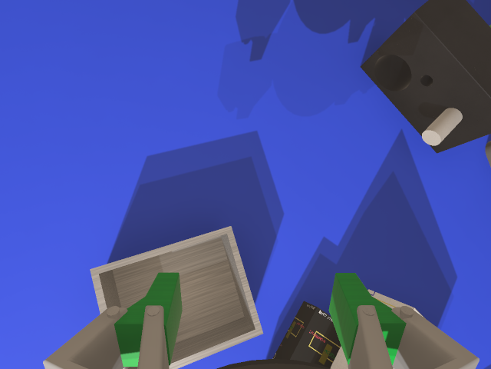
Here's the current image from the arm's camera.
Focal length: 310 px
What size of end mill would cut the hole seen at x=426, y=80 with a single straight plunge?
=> 11 millimeters
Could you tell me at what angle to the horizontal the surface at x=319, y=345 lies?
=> 0°
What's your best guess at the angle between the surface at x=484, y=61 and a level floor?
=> 0°
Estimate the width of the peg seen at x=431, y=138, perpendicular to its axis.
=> 16 millimeters
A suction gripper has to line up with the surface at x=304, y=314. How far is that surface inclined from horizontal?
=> 90°
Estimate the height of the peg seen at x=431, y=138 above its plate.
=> 34 millimeters
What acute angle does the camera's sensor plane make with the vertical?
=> 74°
